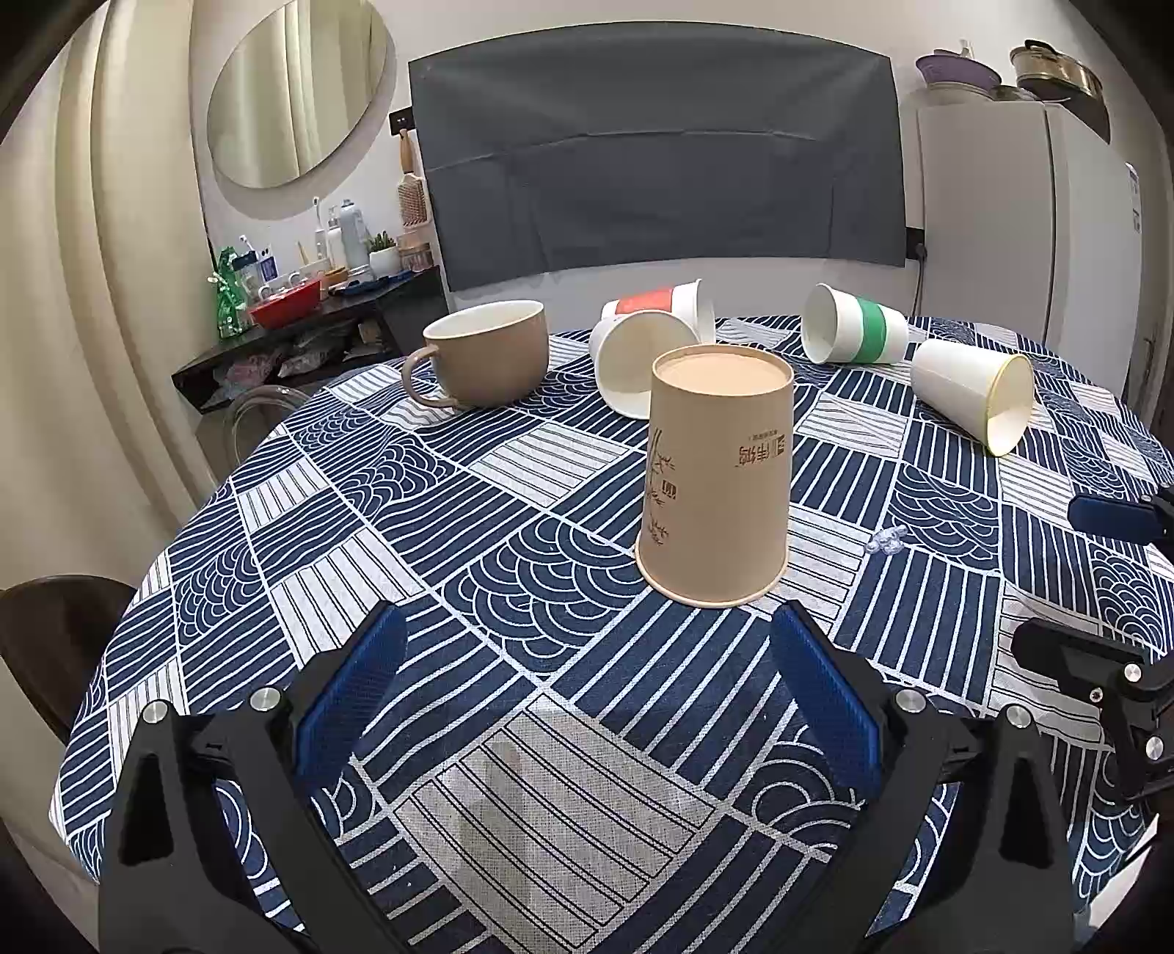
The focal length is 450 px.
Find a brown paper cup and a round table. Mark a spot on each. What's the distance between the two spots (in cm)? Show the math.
Brown paper cup: at (716, 478), depth ≈ 14.7 cm
Round table: at (242, 514), depth ≈ 27.1 cm
Gap in the image plane ≈ 30.5 cm
Depth gap = 27.1 - 14.7 = 12.4 cm
Distance = √(gap in the image plane² + depth gap²) = √(30.5² + 12.4²) = 32.9 cm
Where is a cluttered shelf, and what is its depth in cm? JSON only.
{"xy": [312, 322], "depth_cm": 71.9}
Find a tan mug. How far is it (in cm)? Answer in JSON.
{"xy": [486, 351], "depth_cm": 31.3}
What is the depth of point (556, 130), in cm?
75.4
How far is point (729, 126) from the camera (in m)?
0.729
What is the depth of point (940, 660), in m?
0.125
